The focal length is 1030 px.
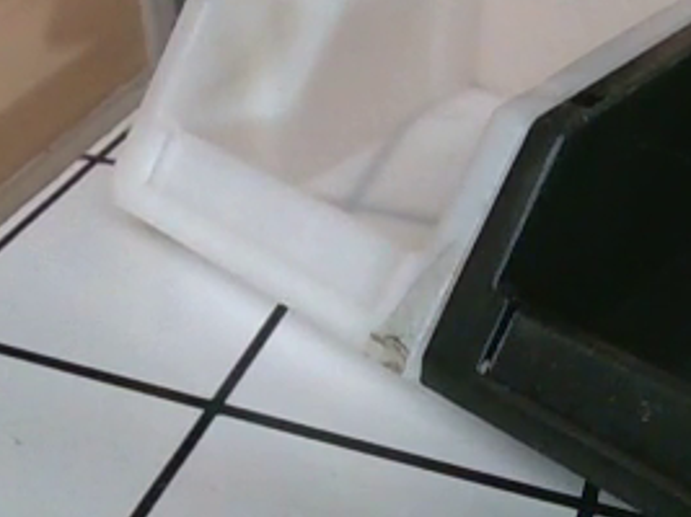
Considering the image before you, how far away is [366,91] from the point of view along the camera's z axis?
0.374m

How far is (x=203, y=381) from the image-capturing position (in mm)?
282

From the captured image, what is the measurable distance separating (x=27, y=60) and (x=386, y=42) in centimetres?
17.4

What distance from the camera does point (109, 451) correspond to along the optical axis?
0.263 meters

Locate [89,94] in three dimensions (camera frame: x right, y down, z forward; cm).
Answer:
(-12.3, -8.0, 49.8)

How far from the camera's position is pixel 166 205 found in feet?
0.994

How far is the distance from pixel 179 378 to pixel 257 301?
1.53 inches

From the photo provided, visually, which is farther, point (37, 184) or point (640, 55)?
point (37, 184)

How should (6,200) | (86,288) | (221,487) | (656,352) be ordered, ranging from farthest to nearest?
(6,200)
(86,288)
(656,352)
(221,487)

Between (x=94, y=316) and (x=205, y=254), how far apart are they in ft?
0.126

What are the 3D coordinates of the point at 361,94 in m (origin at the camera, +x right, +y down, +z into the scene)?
(0.006, -0.060, 0.372)

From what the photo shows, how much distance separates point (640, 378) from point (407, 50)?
199mm

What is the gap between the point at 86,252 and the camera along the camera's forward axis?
333 mm

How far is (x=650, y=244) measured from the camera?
0.980 feet

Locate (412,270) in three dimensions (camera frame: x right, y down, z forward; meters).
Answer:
(0.016, 0.003, 0.248)

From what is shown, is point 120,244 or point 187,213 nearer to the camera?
point 187,213

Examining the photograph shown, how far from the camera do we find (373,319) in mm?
254

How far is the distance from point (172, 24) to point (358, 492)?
1.155 ft

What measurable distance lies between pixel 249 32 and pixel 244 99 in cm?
2.2

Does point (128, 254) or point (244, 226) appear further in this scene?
point (128, 254)

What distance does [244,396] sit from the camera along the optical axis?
10.92 inches

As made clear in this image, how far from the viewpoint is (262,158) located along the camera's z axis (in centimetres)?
34.5

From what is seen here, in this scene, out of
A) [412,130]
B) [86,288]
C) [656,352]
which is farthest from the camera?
[412,130]
